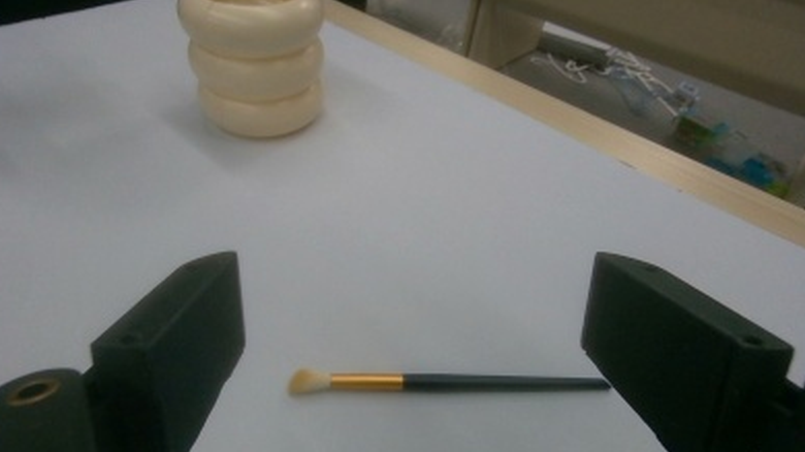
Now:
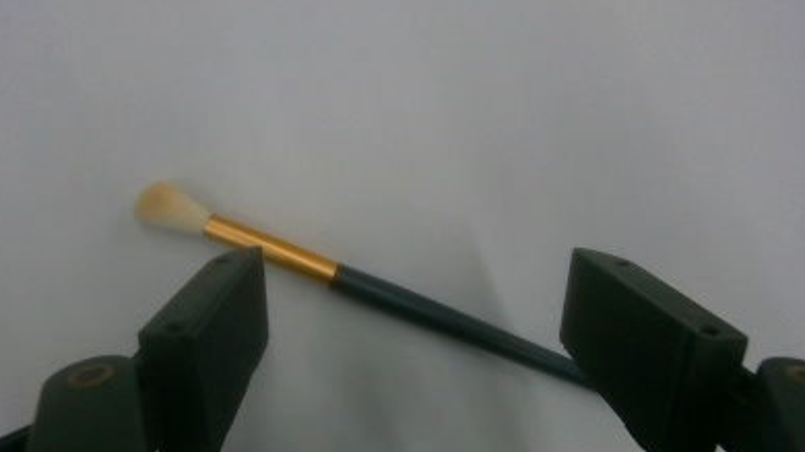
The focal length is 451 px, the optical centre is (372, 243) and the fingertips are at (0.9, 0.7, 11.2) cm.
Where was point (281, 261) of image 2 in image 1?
[372, 382]
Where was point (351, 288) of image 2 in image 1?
[414, 383]
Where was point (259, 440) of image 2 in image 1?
out of view
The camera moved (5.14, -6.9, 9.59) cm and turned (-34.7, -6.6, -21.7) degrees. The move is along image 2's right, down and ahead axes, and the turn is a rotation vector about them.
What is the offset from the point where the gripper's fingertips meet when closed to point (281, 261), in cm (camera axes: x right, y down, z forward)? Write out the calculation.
Match in image 1: (372, 382)
Lens distortion: small
Without the rotation = (372, 382) rotated by (34.7, 6.6, 21.7) degrees = (426, 107)
Disparity in y = 107 - 261 = -154 px
Pixels from centre = 107 - 243 = -136 px
Depth = (focal length * move down - pixels from centre * move ahead) / disparity = (451 * (-6.9) - (-136) * 9.59) / (-154) = (-3111.9 - (-1304.24)) / (-154) = -1807.66 / (-154) = 11.7 cm
Right of the camera = (x - centre x) * depth / focal length = (281 - 372) * 11.7 / 451 = -2.4 cm
Down from the camera = (y - centre y) * depth / focal length = (261 - 243) * 11.7 / 451 = 0.5 cm
Offset = (right, down, depth) - fingertips = (-2.4, 0.5, 11.7) - (0.9, 0.7, 11.2) = (-3.3, -0.2, 0.5) cm
Between the fingers? maybe
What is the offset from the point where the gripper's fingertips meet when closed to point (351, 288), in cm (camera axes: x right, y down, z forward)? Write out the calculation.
Match in image 1: (414, 383)
Lens distortion: small
Without the rotation = (414, 383) rotated by (34.7, 6.6, 21.7) degrees = (464, 124)
Disparity in y = 124 - 288 = -164 px
Pixels from centre = 124 - 243 = -119 px
Depth = (focal length * move down - pixels from centre * move ahead) / disparity = (451 * (-6.9) - (-119) * 9.59) / (-164) = (-3111.9 - (-1141.21)) / (-164) = -1970.69 / (-164) = 12.0 cm
Right of the camera = (x - centre x) * depth / focal length = (351 - 372) * 12.0 / 451 = -0.6 cm
Down from the camera = (y - centre y) * depth / focal length = (288 - 243) * 12.0 / 451 = 1.2 cm
Offset = (right, down, depth) - fingertips = (-0.6, 1.2, 12.0) - (0.9, 0.7, 11.2) = (-1.5, 0.5, 0.8) cm
Between the fingers? maybe
